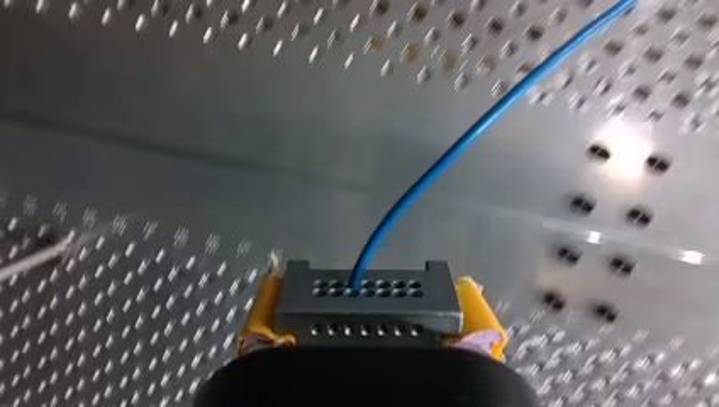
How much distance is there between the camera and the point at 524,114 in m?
0.273

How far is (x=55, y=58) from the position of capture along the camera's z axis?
297mm

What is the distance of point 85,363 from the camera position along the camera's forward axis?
35.1cm

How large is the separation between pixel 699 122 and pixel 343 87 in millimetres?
186

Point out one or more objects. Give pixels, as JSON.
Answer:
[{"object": "blue cable", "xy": [473, 128]}, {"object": "grey connector", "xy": [373, 316]}]

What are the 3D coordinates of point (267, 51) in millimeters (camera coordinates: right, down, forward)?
(-52, -91, 282)

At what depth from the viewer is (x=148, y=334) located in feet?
1.111

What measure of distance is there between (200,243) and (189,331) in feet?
0.205

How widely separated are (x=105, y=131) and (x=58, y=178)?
1.81 inches

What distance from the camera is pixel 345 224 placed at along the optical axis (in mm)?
302

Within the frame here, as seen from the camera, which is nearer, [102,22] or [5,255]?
[102,22]

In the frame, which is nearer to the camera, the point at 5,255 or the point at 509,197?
the point at 509,197

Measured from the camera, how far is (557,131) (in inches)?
10.76

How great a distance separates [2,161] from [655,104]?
0.380 metres

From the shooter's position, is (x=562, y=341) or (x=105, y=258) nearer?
(x=562, y=341)

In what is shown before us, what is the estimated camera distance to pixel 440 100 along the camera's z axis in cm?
27.7

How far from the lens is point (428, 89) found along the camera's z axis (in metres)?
0.276

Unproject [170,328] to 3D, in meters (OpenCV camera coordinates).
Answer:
(-0.125, 0.072, 0.335)
